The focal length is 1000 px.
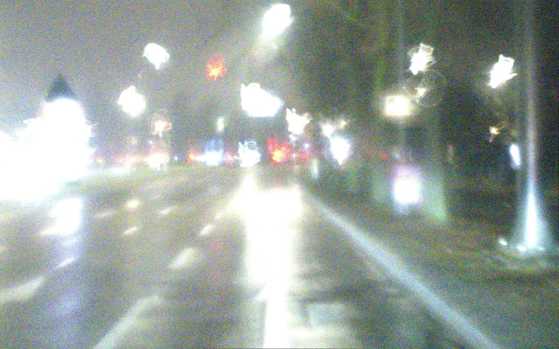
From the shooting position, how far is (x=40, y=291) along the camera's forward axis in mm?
11411

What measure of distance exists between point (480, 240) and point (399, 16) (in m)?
12.3

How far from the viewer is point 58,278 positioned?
12.7 m

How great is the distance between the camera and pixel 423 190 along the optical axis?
23.3 metres

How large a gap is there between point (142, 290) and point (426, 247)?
213 inches

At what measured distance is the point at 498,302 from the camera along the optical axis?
30.9ft

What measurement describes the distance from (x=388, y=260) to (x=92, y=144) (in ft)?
113

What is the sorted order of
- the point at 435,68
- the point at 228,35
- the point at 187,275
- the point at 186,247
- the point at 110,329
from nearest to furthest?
the point at 110,329 < the point at 187,275 < the point at 186,247 < the point at 435,68 < the point at 228,35

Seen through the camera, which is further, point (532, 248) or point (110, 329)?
point (532, 248)

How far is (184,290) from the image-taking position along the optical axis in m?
11.5

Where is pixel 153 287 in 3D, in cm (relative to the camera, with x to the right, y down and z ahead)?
(-150, 140, 1205)

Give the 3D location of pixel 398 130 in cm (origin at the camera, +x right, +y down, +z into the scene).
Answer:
(282, -95, 2334)

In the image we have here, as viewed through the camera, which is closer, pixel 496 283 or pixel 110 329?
pixel 110 329

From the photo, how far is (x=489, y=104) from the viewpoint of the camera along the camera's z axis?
135ft

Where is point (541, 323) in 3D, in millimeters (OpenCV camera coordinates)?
(2243, 1285, 8462)

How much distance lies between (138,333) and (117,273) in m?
4.68

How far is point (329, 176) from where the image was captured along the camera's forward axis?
57826 millimetres

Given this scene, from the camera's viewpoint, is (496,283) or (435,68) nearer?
(496,283)

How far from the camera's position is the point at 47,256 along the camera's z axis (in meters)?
15.6

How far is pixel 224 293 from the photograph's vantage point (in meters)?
11.5

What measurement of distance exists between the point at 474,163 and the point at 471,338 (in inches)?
1318

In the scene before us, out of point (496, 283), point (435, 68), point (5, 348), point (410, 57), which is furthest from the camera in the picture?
point (410, 57)

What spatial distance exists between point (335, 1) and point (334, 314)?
64.0ft
